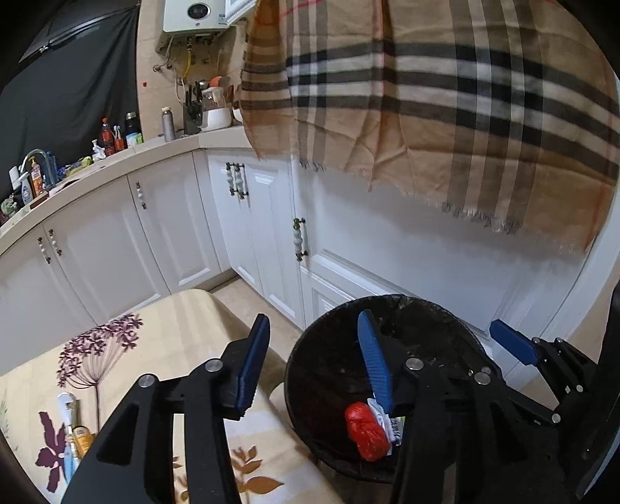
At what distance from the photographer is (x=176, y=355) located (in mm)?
194

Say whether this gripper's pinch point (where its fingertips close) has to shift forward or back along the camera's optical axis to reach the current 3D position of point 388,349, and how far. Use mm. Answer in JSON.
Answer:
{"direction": "back", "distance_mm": 43}

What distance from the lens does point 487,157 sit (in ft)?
0.604

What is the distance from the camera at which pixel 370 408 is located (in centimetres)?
29.9

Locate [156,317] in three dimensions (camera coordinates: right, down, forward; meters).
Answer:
(-0.189, 0.069, 0.235)

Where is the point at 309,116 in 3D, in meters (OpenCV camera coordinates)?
(-0.006, -0.231, 0.333)

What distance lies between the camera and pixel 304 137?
360 millimetres

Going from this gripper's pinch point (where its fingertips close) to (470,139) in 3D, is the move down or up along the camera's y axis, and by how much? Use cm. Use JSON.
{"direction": "up", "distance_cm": 16.3}

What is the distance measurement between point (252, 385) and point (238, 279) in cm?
122.4

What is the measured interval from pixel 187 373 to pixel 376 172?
31.1cm

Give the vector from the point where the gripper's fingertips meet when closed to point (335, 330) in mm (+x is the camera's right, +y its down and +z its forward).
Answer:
(33, 69, 211)

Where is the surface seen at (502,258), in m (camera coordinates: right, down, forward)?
(0.264, -0.002, 0.254)

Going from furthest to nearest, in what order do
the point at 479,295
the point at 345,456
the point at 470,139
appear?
the point at 479,295, the point at 345,456, the point at 470,139

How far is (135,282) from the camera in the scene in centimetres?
83.5

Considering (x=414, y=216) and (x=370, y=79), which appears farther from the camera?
(x=414, y=216)

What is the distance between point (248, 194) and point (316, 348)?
0.553m

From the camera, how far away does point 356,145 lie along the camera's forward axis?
0.953 feet

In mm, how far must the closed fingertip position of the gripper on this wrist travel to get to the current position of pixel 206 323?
155

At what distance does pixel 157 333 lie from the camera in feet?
0.705

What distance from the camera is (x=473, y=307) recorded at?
1.044 ft

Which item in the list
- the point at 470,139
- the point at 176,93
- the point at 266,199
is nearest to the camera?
the point at 470,139

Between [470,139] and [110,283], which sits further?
[110,283]

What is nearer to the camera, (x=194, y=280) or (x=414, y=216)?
(x=414, y=216)

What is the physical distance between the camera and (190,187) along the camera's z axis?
87.2cm

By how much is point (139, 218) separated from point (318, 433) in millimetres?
955

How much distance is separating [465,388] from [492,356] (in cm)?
39.2

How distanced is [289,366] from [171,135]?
1.368m
